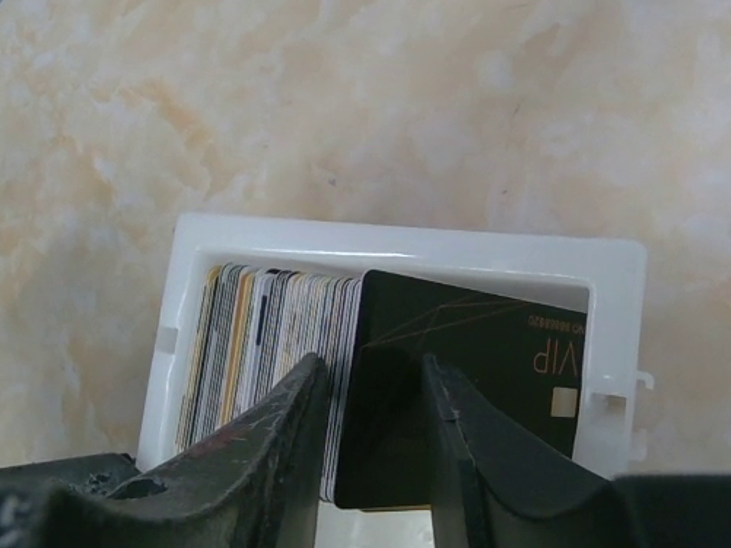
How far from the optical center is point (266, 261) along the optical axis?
164 millimetres

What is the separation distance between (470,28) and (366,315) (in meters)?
0.139

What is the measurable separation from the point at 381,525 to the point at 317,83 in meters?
0.171

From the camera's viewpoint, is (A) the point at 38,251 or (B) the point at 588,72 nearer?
(B) the point at 588,72

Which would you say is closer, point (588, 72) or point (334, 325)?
point (334, 325)

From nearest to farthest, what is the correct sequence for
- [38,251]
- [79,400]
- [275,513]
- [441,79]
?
[275,513], [441,79], [79,400], [38,251]

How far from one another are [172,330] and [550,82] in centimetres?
15.0

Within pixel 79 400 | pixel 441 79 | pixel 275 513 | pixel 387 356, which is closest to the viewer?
pixel 275 513

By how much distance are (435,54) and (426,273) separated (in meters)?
0.125

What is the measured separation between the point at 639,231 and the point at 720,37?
0.068m

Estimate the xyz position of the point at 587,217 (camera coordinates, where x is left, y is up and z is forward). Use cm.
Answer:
(-7.4, 1.9, 20.6)

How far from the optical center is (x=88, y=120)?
1.014 feet

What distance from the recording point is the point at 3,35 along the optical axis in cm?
34.6

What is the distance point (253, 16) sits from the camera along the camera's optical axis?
277 mm

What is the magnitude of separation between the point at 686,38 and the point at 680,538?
212 mm

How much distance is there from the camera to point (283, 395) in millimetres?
114

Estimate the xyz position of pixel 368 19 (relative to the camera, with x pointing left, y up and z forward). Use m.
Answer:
(-0.001, 0.102, 0.253)

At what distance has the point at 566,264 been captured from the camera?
5.15 inches

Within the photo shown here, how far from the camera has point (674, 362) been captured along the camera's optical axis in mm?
189

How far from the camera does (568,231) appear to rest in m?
0.208

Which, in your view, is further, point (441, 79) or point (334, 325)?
point (441, 79)

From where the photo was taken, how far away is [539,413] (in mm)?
148

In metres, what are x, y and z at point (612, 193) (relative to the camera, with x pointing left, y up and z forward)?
(-0.081, 0.027, 0.204)
